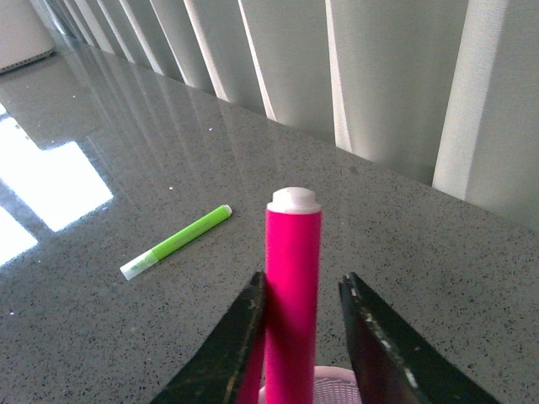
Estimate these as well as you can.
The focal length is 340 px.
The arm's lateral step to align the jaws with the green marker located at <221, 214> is 65 mm to the left.
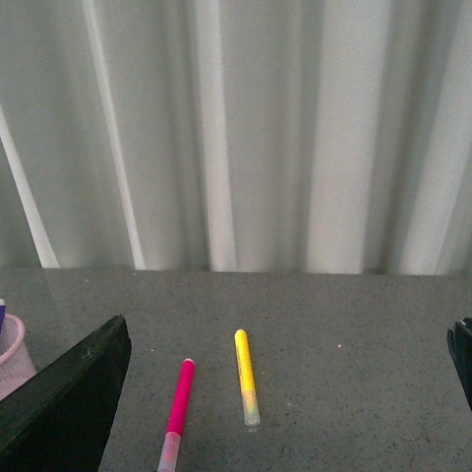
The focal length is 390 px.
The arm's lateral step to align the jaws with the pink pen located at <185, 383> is 83 mm to the left.
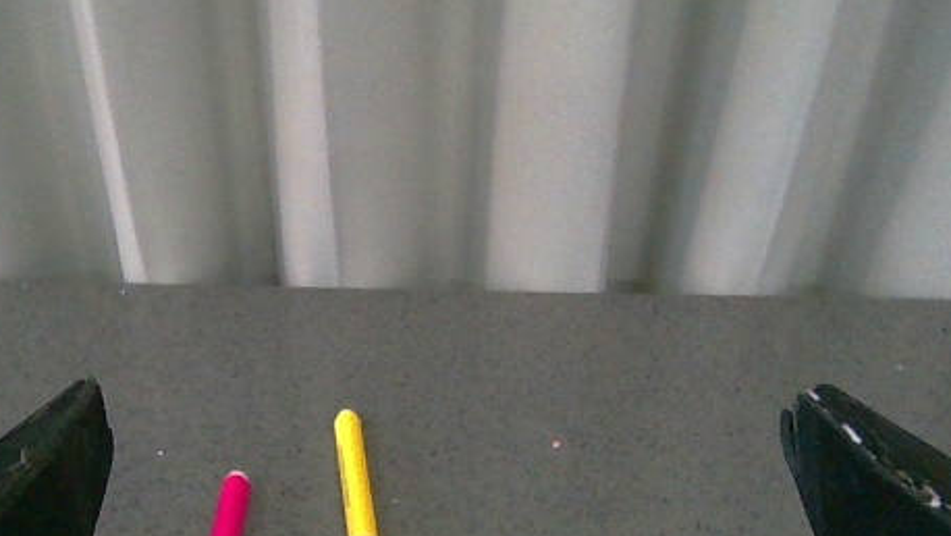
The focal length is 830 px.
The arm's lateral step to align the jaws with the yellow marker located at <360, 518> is 13 mm to the left.
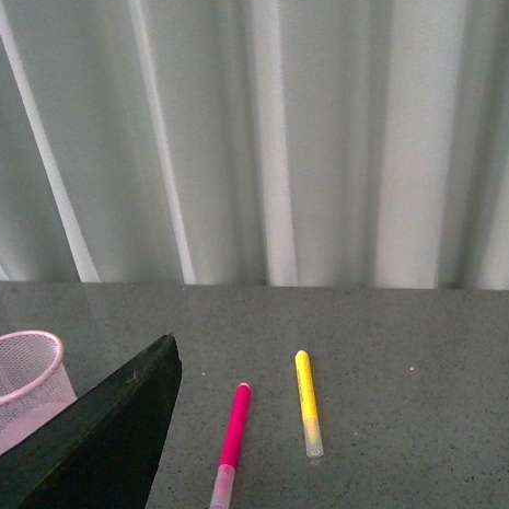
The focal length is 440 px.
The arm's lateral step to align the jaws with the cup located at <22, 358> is 286 mm to the left.
